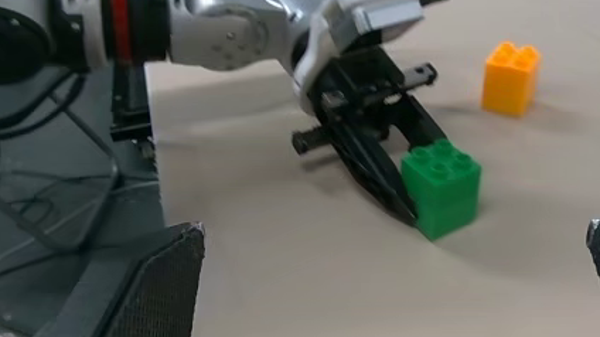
Find the true width of the studded green cube near (440, 176). [metres] Digits only. 0.035
Find the true width of the yellow-orange cube near (510, 81). [metres] Digits only. 0.035
Which lies at the greater depth: the yellow-orange cube near (510, 81) or the studded green cube near (440, 176)? yellow-orange cube
